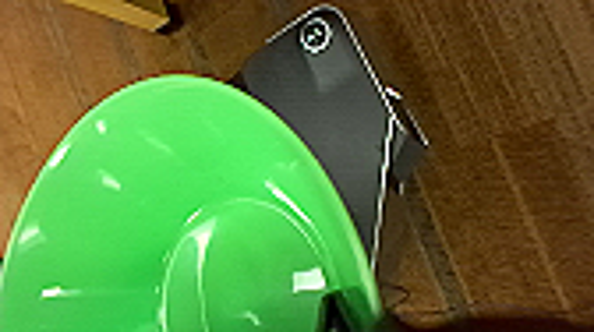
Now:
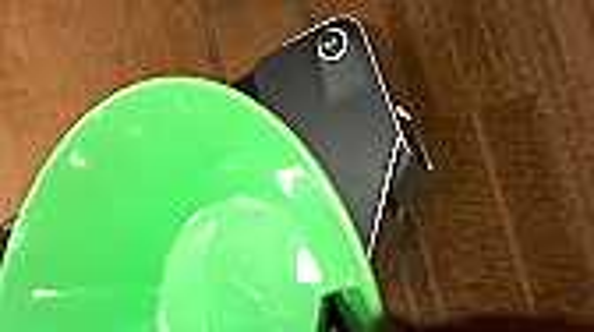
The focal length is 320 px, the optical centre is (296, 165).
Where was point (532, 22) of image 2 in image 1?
[543, 48]
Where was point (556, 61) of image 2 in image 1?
[572, 85]
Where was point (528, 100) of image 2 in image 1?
[548, 126]
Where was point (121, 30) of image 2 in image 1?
[119, 80]
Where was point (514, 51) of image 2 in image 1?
[528, 79]
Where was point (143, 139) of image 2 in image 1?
moved
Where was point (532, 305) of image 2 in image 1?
[573, 321]
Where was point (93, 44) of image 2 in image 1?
[91, 96]
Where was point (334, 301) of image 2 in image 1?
on the gripper
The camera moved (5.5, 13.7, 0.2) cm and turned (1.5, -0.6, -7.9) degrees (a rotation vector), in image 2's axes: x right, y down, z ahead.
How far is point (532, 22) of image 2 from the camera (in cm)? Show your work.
In image 1: (543, 48)
Lens distortion: small
Without the rotation = (543, 48) rotated by (-1.5, 0.6, 7.9) degrees = (560, 92)
Parallax in y = 92 - 22 = 70 px
Pixels from centre = 92 - 165 = -73 px
Depth = (focal length * move down - pixels from centre * move ahead) / parallax = (320 * 13.7 - (-73) * 0.2) / 70 = (4384 - (-14.6)) / 70 = 4398.6 / 70 = 62.8 cm
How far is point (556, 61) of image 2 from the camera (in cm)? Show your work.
In image 1: (572, 85)
Lens distortion: small
Without the rotation = (572, 85) rotated by (-1.5, 0.6, 7.9) degrees = (584, 132)
Parallax in y = 132 - 61 = 71 px
Pixels from centre = 132 - 165 = -33 px
Depth = (focal length * move down - pixels from centre * move ahead) / parallax = (320 * 13.7 - (-33) * 0.2) / 71 = (4384 - (-6.6)) / 71 = 4390.6 / 71 = 61.8 cm
